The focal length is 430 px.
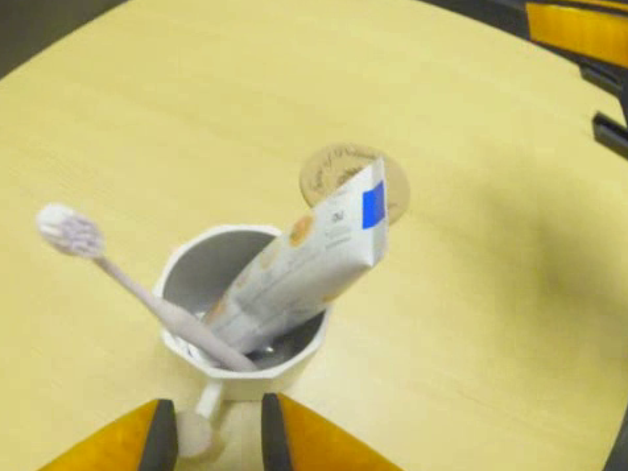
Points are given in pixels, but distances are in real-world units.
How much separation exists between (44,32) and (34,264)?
39.8cm

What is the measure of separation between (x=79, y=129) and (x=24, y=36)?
243mm

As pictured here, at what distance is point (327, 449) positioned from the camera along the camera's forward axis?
4.34 inches

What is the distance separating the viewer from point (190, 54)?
42.0 cm

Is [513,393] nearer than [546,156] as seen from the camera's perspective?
Yes

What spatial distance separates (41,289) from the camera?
24.9cm

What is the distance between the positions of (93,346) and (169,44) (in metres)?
0.395

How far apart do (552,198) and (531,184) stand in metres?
0.026

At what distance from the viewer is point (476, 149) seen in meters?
0.380

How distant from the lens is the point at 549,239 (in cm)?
33.0

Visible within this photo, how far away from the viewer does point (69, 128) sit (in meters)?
0.337

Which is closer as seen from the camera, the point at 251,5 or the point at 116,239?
the point at 116,239

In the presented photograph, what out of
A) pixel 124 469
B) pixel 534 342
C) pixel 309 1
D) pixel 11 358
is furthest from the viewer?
pixel 309 1

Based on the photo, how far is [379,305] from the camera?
0.913 ft

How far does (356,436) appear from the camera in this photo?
0.227 meters

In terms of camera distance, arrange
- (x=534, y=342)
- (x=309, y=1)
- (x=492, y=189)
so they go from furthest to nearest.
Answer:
(x=309, y=1), (x=492, y=189), (x=534, y=342)

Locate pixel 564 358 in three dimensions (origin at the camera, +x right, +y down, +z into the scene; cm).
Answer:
(19.7, 10.3, 26.9)

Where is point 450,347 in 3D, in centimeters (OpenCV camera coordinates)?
(9.5, 8.4, 26.7)

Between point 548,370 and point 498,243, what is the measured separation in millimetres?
120

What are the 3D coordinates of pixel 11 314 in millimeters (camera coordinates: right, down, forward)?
(-207, 65, 233)

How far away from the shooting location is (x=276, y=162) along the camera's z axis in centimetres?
33.9

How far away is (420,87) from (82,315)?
0.406 meters

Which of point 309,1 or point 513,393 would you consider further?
point 309,1
